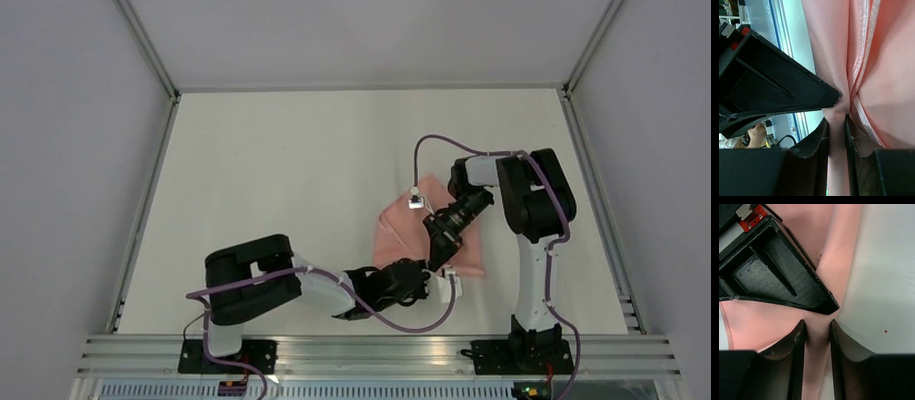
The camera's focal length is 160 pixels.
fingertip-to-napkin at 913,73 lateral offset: 42 millimeters right
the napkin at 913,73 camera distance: 85 millimeters
